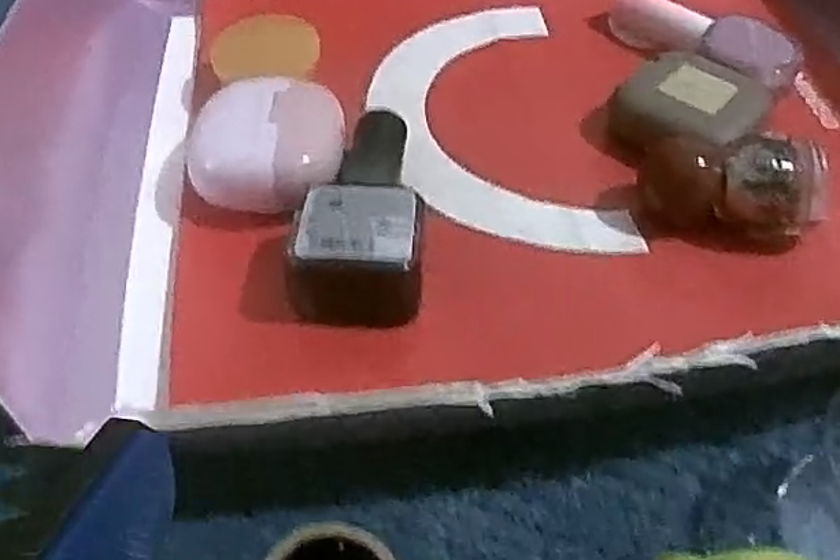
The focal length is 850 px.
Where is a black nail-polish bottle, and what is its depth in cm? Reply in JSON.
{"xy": [358, 226], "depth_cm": 21.3}
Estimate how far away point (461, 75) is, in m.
0.31
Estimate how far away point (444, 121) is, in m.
0.29
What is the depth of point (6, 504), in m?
0.16
